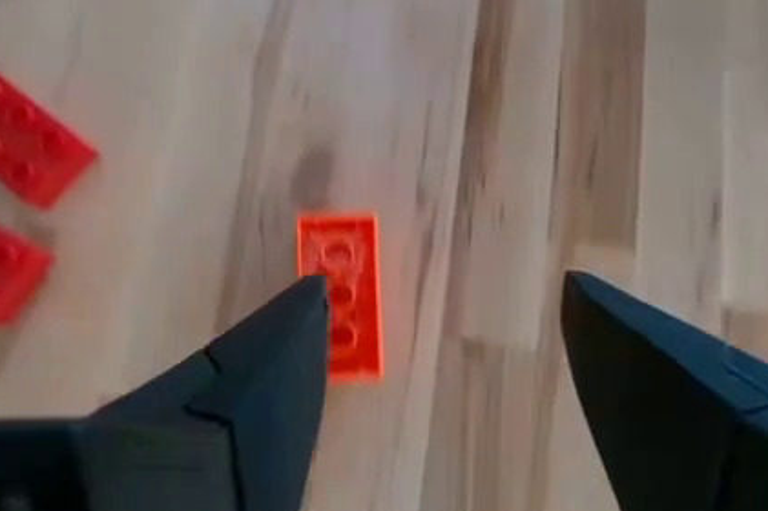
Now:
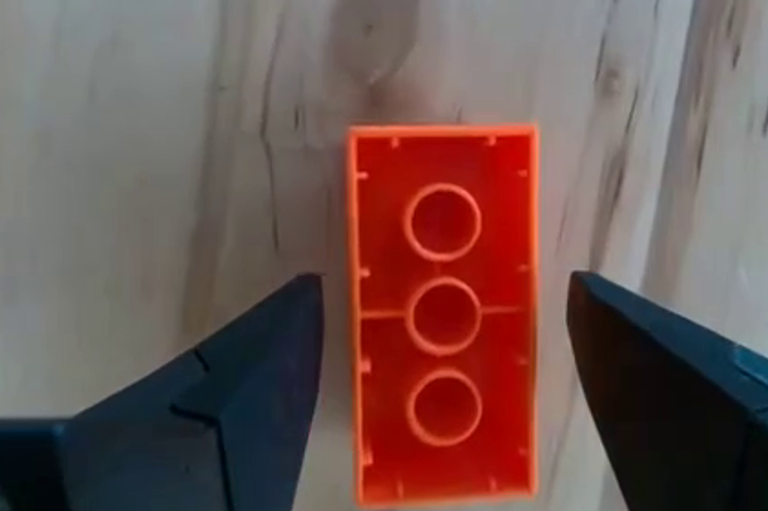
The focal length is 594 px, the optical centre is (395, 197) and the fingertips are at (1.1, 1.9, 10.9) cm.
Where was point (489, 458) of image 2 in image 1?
[362, 359]
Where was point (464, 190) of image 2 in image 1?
[348, 247]
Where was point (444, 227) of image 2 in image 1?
[339, 264]
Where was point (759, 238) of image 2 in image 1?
[503, 271]
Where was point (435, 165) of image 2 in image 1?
[335, 235]
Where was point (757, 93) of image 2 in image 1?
[496, 199]
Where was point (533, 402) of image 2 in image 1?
[378, 337]
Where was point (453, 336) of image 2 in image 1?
[344, 307]
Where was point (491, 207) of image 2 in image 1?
[359, 254]
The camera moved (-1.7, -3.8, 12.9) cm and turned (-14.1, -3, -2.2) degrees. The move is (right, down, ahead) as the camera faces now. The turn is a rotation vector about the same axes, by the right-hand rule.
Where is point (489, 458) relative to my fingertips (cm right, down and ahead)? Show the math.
Same point in image 1: (362, 359)
Lens distortion: small
Corrected for the turn = (362, 359) rotated by (14.1, 3, 2.2) degrees = (391, 208)
Shift in y = 208 - 458 = -250 px
Pixels from centre = 208 - 197 = 11 px
Depth = (focal length * move down - pixels from centre * move ahead) / shift = (594 * (-3.8) - 11 * 12.9) / (-250) = (-2257.2 - 141.9) / (-250) = -2399.1 / (-250) = 9.6 cm
Right of the camera = (x - centre x) * depth / focal length = (489 - 395) * 9.6 / 594 = 1.5 cm
Down from the camera = (y - centre y) * depth / focal length = (458 - 197) * 9.6 / 594 = 4.2 cm
Offset = (right, down, depth) - fingertips = (1.5, 4.2, 9.6) - (1.1, 1.9, 10.9) = (0.4, 2.3, -1.3) cm
Would the fingertips close on that exact spot? maybe
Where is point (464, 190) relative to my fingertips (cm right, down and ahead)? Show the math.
Same point in image 1: (348, 247)
Lens distortion: small
Corrected for the turn = (348, 247) rotated by (14.1, 3, 2.2) degrees = (380, 99)
Shift in y = 99 - 190 = -91 px
Pixels from centre = 99 - 197 = -98 px
Depth = (focal length * move down - pixels from centre * move ahead) / shift = (594 * (-3.8) - (-98) * 12.9) / (-91) = (-2257.2 - (-1264.2)) / (-91) = -993 / (-91) = 10.9 cm
Right of the camera = (x - centre x) * depth / focal length = (464 - 395) * 10.9 / 594 = 1.3 cm
Down from the camera = (y - centre y) * depth / focal length = (190 - 197) * 10.9 / 594 = -0.1 cm
Offset = (right, down, depth) - fingertips = (1.3, -0.1, 10.9) - (1.1, 1.9, 10.9) = (0.2, -2.0, 0.0) cm
Would the fingertips close on that exact spot? no
